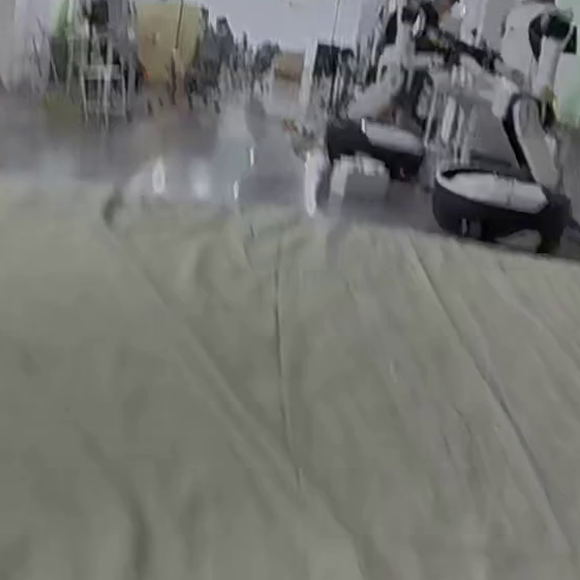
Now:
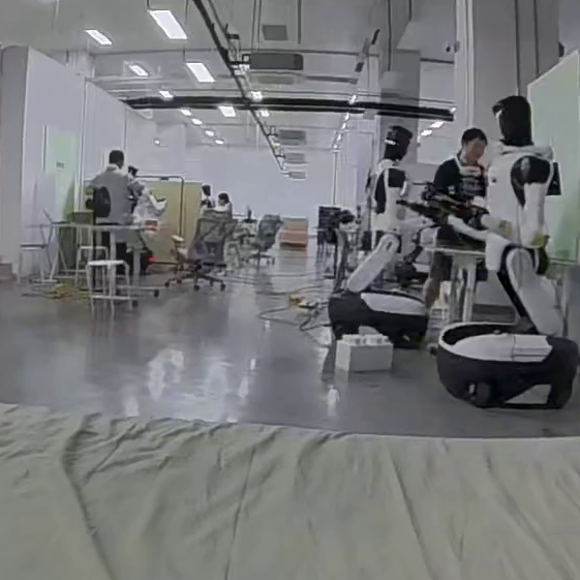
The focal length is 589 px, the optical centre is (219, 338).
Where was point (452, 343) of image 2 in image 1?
[449, 180]
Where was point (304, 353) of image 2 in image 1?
[296, 174]
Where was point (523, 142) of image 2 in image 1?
out of view
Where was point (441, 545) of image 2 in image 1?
[466, 318]
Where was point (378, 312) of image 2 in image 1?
[376, 144]
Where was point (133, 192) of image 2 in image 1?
[130, 8]
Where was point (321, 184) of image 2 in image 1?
[322, 18]
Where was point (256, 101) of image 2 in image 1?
out of view
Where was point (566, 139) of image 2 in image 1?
out of view
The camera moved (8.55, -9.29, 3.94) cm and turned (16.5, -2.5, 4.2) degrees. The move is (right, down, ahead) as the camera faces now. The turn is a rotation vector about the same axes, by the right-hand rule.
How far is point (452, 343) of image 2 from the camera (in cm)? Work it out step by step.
In image 1: (449, 180)
Lens distortion: too large to triangulate
Depth ≈ 294.1 cm
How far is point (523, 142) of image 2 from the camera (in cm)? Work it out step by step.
In image 1: out of view, so can't triangulate
Depth ≈ 264.2 cm
